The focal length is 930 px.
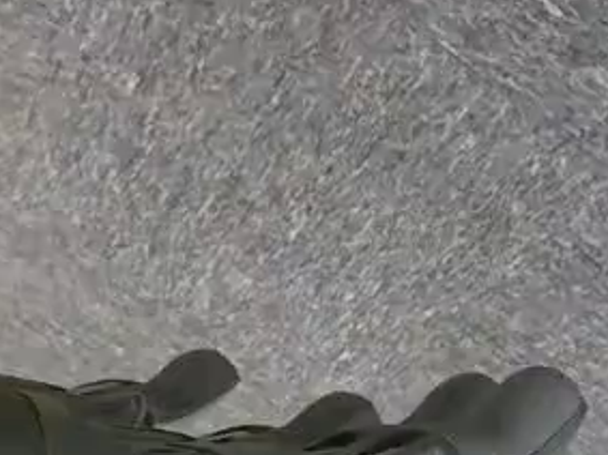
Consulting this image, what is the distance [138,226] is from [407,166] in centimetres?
35.1

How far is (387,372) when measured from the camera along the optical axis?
40.63 inches

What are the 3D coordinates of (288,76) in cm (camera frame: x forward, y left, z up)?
(84.8, 1.3, 13.5)

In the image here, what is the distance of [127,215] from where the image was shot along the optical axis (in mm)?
1052

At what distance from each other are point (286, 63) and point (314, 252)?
0.214 meters

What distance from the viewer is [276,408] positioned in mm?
1155

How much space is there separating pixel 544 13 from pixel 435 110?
5.12 inches

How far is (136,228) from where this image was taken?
1.058 metres

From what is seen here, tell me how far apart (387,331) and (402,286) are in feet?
0.239

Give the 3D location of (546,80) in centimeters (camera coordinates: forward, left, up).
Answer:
(74.5, -19.4, 11.6)

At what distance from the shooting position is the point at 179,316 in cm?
112.4

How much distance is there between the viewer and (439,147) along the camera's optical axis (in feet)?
2.704

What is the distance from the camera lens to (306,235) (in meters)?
0.955

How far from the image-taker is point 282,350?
1080mm

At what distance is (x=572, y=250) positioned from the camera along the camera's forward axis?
83.1cm

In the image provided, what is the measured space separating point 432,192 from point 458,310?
142 millimetres

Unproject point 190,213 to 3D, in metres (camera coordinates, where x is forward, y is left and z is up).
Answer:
(1.010, 0.122, 0.014)
